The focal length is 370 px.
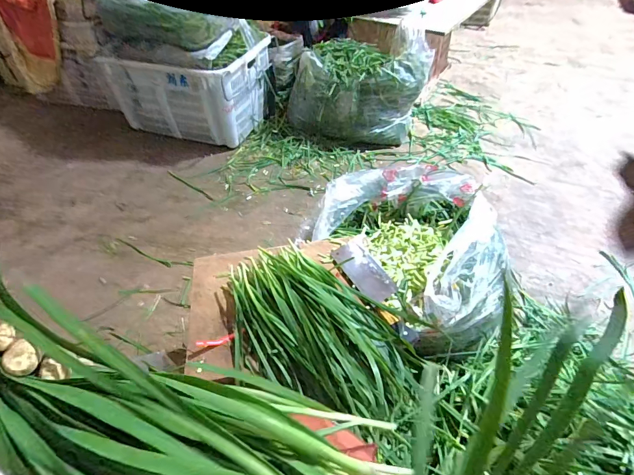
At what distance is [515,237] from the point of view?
3.956 ft

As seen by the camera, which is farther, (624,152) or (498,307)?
(624,152)

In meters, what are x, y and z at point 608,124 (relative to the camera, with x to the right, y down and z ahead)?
(1.321, -0.513, 1.668)

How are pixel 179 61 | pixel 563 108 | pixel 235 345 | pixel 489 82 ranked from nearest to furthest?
pixel 235 345
pixel 179 61
pixel 563 108
pixel 489 82

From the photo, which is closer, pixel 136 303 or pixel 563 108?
pixel 136 303

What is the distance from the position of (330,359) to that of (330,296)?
4.92 inches

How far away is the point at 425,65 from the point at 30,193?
1602mm

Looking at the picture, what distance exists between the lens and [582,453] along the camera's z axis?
2.048ft

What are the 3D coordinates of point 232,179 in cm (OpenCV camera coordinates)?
(-33.9, -23.2, 147.3)

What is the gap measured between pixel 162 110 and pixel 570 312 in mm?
1681

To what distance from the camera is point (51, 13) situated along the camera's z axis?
1.51 m

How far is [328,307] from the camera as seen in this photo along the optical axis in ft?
2.28

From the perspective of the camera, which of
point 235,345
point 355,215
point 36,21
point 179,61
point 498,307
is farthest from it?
point 36,21

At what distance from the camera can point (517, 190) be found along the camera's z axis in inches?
55.67

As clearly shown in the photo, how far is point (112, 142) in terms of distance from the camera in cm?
167.8

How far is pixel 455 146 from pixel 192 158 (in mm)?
1130

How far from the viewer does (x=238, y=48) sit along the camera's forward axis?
1.48 m

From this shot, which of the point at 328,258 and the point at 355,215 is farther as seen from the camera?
the point at 355,215

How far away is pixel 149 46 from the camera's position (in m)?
1.44

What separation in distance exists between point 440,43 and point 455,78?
221 millimetres

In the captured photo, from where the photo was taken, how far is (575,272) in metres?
1.10

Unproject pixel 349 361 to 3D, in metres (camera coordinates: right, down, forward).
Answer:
(0.057, 0.217, 0.644)

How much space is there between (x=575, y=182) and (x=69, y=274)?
1799 mm
